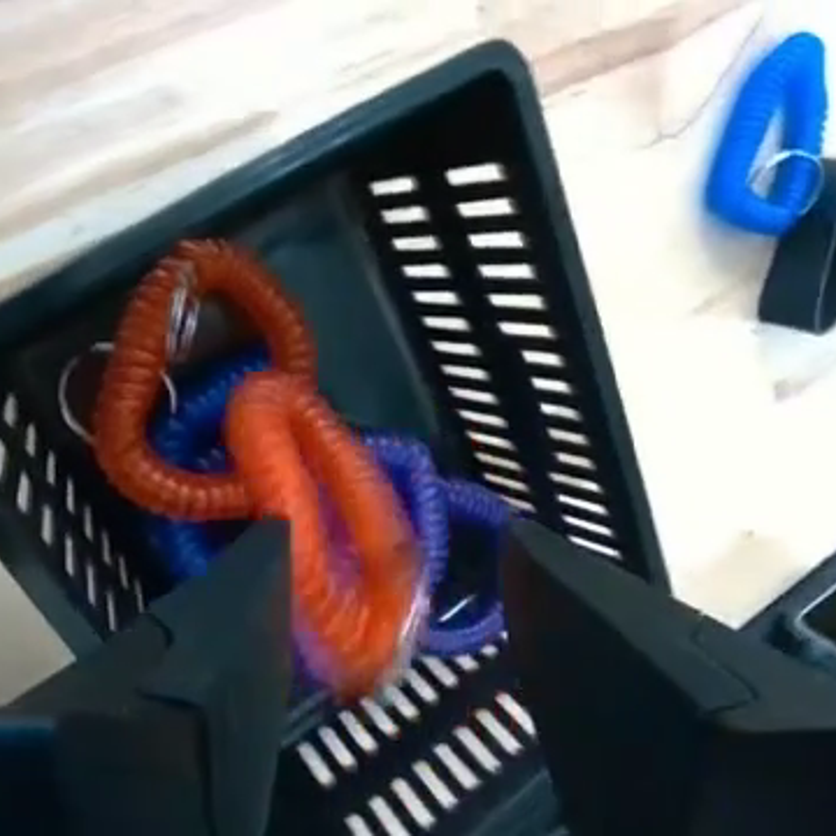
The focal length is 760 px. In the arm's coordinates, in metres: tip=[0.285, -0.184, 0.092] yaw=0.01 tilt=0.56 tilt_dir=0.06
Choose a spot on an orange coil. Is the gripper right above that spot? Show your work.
Orange coil: pixel (186, 495)
Going straight down, the gripper lands at: (269, 473)
Offset right in the picture ≈ -0.011 m
Offset up in the picture ≈ -0.007 m
Picture right, in the arm's axes = (cos(yaw), sin(yaw)) = (cos(0.01), sin(0.01)) = (1.000, 0.010)
Picture up, in the arm's axes = (-sin(yaw), cos(yaw)) = (-0.010, 1.000)
Move = offset right × picture right + offset up × picture up = -0.011 × (1.000, 0.010) + (-0.007) × (-0.010, 1.000) = (-0.011, -0.007) m
Target = tip + move = (0.285, -0.184) + (-0.011, -0.007) = (0.274, -0.191) m
Length of the move = √((-0.011)² + (-0.007)²) = 0.013 m
Lined up (within 0.02 m)? 0.013 < 0.02, so yes
